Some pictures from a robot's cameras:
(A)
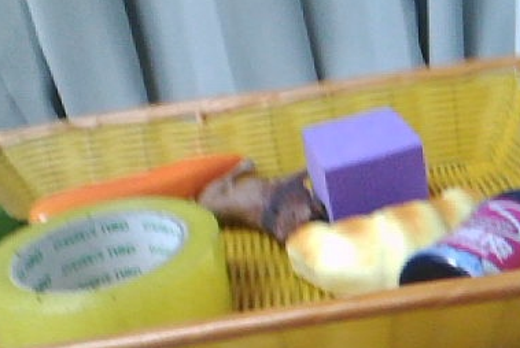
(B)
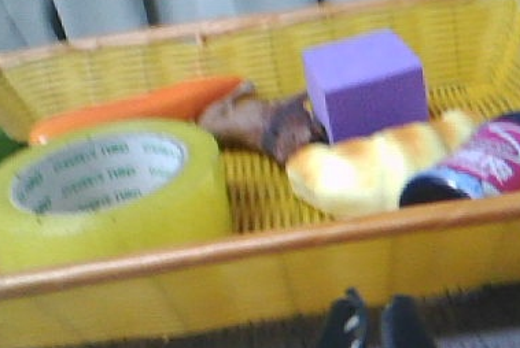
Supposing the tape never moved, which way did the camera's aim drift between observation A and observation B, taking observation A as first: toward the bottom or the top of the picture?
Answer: the bottom
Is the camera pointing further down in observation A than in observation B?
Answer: no
